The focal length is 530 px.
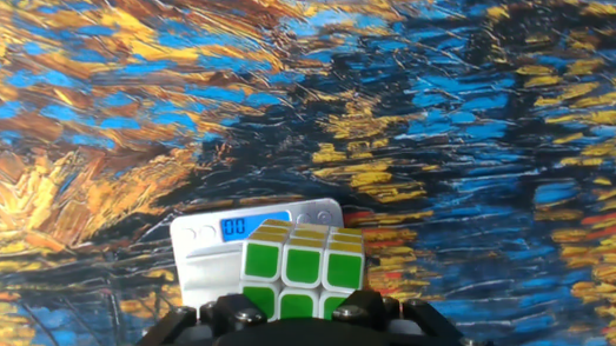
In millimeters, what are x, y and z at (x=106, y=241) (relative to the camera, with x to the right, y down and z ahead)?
(-128, 44, 342)

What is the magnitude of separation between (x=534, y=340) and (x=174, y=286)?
0.22m

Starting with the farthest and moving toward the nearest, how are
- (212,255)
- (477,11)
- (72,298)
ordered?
(72,298), (212,255), (477,11)

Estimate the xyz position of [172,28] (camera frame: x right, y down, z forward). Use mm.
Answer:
(-81, -87, 318)

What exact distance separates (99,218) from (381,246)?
178 mm

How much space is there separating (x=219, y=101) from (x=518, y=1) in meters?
0.18

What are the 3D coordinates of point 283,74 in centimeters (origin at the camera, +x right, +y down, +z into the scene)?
(-1.5, -5.9, 31.6)

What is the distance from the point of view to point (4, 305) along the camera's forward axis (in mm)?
357

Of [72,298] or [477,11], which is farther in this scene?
[72,298]

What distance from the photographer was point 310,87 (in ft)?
1.03

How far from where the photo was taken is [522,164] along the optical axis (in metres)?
0.31

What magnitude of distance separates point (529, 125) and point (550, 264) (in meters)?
0.08

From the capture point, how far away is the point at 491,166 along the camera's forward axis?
1.023 feet

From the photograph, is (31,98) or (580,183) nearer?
(580,183)

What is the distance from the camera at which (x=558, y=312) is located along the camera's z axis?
0.32 m

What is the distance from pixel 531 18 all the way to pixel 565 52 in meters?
0.03

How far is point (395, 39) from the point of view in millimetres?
306

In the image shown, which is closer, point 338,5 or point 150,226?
point 338,5

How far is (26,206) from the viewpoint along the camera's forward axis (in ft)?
1.13

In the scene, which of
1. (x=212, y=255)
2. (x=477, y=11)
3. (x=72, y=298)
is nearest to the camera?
(x=477, y=11)

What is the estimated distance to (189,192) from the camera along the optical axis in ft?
1.09

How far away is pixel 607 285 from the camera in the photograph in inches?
12.43

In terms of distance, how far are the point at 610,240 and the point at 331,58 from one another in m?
0.19
